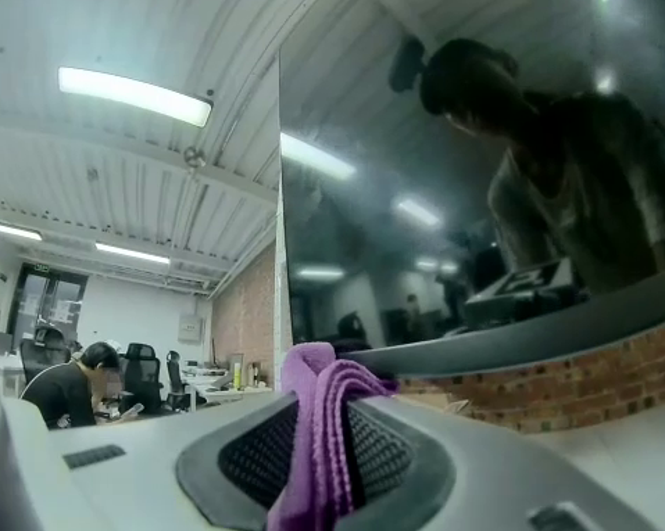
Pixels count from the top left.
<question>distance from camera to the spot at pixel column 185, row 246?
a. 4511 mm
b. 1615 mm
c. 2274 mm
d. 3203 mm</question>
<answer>d. 3203 mm</answer>
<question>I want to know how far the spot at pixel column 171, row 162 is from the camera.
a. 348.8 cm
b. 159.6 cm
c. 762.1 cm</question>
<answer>b. 159.6 cm</answer>
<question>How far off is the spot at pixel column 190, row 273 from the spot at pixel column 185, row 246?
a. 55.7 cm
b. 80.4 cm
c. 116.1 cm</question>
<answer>b. 80.4 cm</answer>
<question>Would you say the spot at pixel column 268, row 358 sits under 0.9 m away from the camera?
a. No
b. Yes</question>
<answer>a. No</answer>
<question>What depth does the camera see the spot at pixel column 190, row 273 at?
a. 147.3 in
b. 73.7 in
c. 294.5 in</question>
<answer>a. 147.3 in</answer>
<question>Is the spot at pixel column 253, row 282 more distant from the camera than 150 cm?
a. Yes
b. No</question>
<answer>a. Yes</answer>
